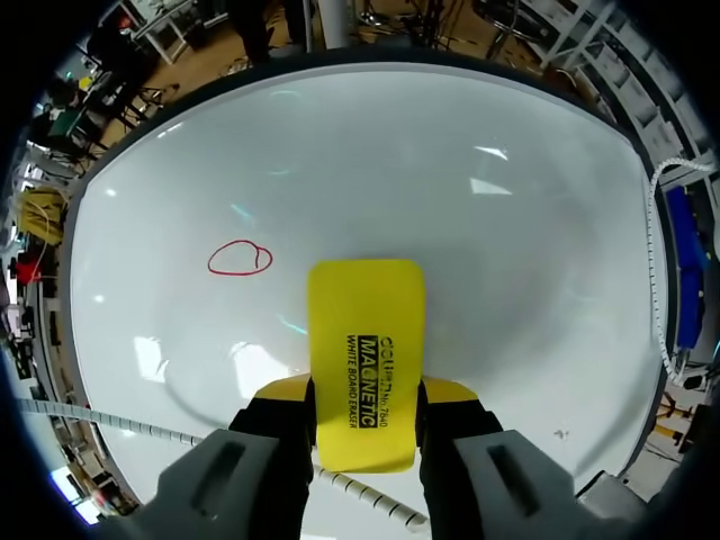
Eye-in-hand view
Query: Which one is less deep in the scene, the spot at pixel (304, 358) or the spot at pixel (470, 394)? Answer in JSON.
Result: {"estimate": "spot at pixel (470, 394)"}
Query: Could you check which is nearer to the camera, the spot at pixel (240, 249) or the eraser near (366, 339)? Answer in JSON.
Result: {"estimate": "eraser near (366, 339)"}
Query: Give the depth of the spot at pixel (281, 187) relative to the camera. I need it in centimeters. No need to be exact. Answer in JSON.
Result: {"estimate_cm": 13}
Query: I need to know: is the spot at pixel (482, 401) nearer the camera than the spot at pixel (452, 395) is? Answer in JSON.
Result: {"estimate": false}
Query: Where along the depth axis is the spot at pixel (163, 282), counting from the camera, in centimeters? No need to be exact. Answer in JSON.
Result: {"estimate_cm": 13}
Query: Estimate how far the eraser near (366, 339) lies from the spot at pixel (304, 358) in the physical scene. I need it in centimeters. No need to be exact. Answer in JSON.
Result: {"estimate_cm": 5}
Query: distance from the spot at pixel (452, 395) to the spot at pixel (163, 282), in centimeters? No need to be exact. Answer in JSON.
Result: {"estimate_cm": 19}
